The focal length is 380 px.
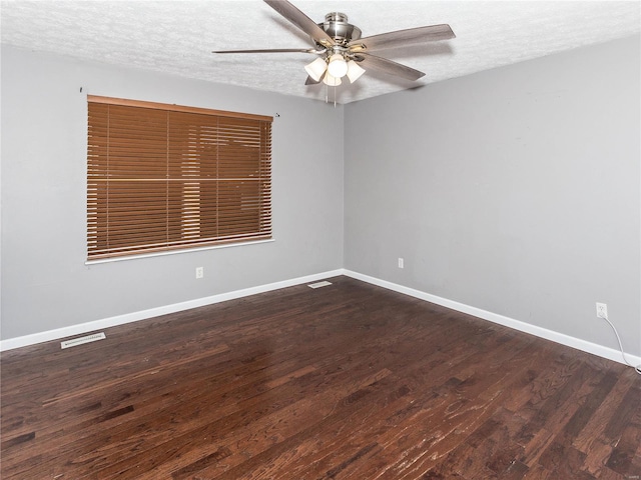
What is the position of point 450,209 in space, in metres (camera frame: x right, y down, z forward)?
(1.34, -0.32, 3.88)

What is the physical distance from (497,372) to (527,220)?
1381 mm

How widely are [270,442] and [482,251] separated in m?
2.66

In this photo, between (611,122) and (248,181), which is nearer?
(611,122)

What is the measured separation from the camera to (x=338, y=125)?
4969 mm

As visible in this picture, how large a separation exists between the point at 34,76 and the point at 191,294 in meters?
2.28

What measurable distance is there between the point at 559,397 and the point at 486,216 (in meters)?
1.73

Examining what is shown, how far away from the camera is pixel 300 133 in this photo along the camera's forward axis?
4.61 metres

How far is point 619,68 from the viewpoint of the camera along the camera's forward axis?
2.67 meters

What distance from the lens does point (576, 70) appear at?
9.45 feet

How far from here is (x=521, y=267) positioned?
3.34m

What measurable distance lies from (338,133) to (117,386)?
3797 millimetres

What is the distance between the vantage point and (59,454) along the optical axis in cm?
184

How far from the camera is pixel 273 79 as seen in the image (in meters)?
3.73

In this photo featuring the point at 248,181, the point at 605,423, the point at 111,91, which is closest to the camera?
the point at 605,423

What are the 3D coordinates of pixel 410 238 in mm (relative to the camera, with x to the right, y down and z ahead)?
(1031, -17, 4324)

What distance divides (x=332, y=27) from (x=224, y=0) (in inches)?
24.6

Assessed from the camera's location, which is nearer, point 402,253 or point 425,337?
point 425,337

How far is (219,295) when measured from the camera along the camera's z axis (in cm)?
412

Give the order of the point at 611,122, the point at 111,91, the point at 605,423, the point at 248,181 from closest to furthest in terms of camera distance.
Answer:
1. the point at 605,423
2. the point at 611,122
3. the point at 111,91
4. the point at 248,181

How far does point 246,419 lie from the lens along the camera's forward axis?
6.97 ft

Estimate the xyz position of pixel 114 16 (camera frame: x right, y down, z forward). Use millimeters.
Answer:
(-1263, -1374, 2307)

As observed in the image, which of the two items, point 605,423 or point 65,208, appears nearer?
point 605,423
